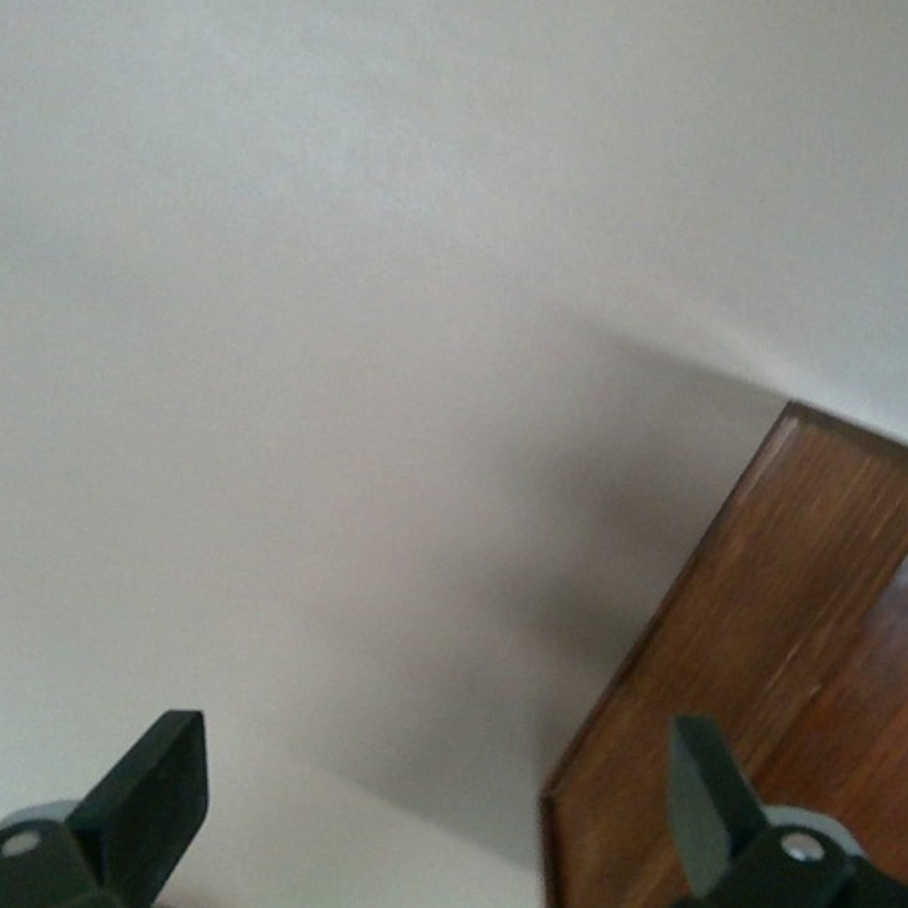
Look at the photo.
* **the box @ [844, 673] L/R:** right
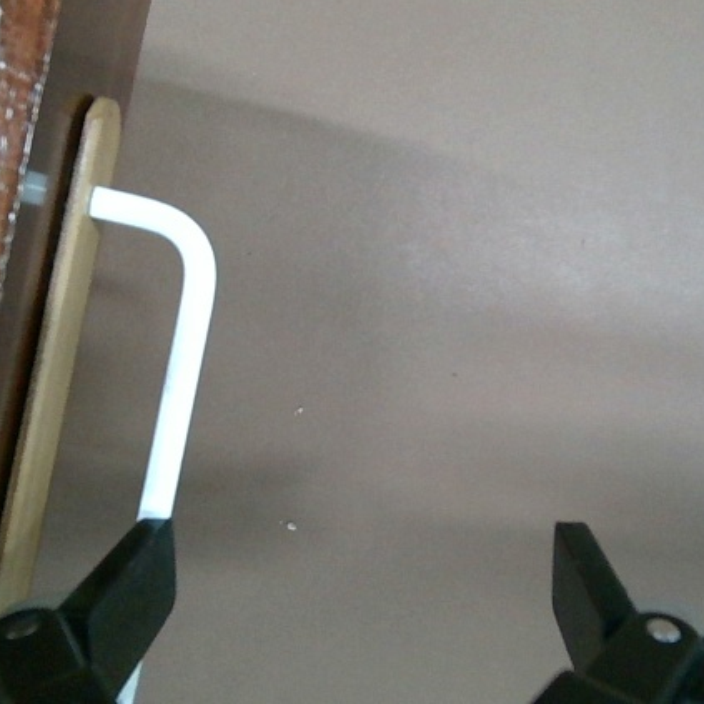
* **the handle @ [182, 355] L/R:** left
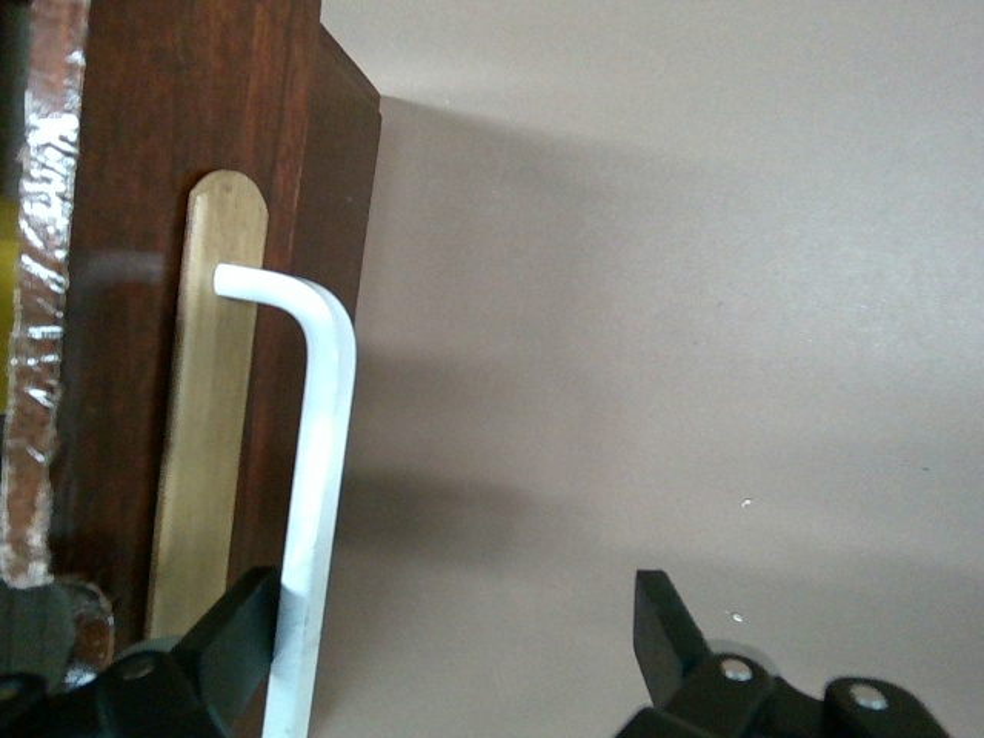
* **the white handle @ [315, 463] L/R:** left
